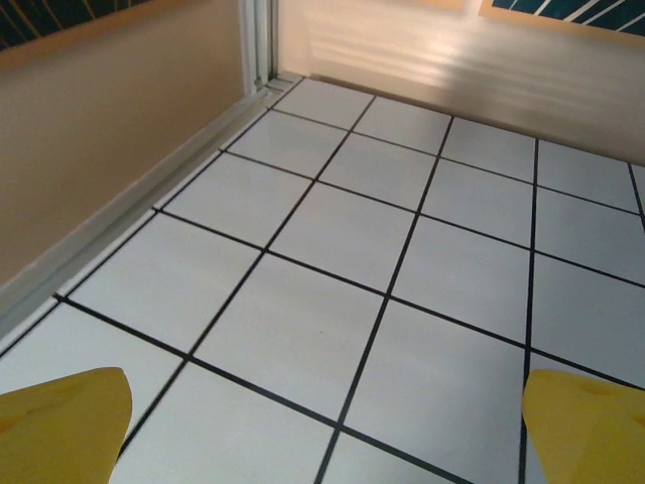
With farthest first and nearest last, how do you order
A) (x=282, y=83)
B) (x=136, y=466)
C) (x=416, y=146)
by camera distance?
(x=282, y=83), (x=416, y=146), (x=136, y=466)

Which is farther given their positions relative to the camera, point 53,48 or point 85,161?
point 85,161

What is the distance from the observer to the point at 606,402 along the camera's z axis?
0.07 meters

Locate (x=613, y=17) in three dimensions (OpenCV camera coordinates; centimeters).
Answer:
(29.5, -22.9, 40.0)

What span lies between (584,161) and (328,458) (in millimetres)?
420

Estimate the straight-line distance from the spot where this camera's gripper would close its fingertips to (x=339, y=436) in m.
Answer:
0.14

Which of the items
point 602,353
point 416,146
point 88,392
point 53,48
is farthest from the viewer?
point 416,146

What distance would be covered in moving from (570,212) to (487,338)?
18.5 centimetres

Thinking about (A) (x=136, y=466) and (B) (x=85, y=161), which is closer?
(A) (x=136, y=466)

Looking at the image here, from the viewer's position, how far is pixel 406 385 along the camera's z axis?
24.1 centimetres

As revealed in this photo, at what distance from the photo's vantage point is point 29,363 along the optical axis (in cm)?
23.2

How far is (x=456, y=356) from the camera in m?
0.26

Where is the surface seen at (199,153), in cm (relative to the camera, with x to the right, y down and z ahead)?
(-12.8, -9.6, 42.0)

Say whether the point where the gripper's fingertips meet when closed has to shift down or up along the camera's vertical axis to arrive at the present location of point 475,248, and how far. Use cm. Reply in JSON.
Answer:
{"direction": "up", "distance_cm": 3.1}

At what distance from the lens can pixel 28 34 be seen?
0.906 ft

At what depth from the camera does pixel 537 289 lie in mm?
302

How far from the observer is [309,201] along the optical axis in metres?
0.35

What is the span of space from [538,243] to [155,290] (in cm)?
30.9

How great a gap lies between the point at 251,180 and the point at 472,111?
30.9 cm

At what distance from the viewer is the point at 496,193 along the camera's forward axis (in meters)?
0.38

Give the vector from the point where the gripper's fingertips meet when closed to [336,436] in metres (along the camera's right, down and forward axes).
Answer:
(0.007, 0.071, 0.124)

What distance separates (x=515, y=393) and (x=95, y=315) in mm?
270

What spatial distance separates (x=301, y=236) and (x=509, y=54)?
338mm

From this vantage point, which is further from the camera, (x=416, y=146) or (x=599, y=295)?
(x=416, y=146)

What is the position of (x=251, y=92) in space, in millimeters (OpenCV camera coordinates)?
(-96, -210, 549)

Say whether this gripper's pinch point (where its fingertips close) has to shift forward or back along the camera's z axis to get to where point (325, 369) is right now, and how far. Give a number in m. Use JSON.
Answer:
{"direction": "forward", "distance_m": 0.150}

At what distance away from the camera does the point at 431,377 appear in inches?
9.68
